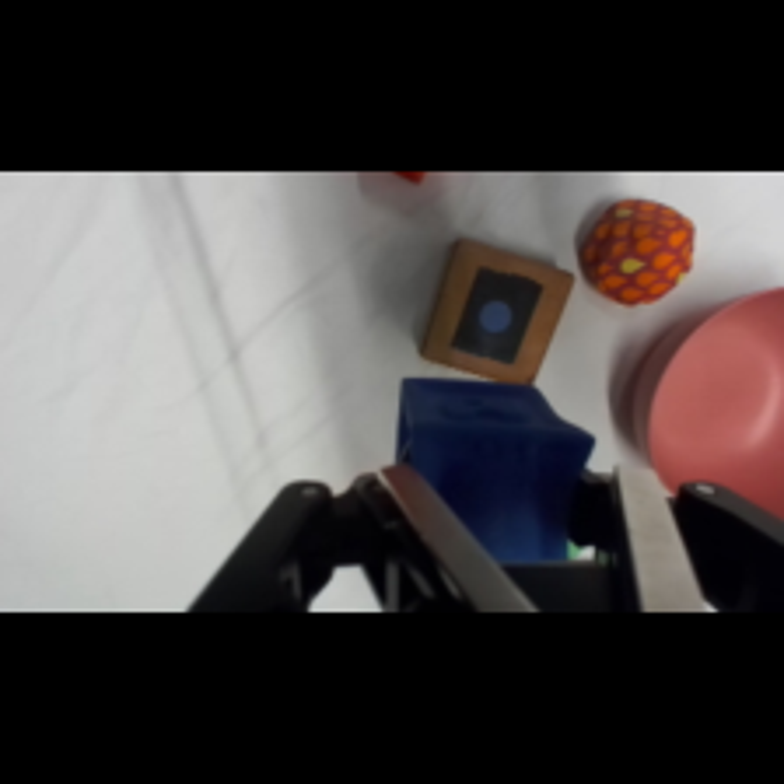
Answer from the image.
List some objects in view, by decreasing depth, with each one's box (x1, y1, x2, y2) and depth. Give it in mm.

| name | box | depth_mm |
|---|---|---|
| pink bowl | [634, 290, 784, 518] | 356 |
| brown wooden block | [424, 242, 574, 385] | 305 |
| orange patterned ball | [581, 200, 696, 308] | 285 |

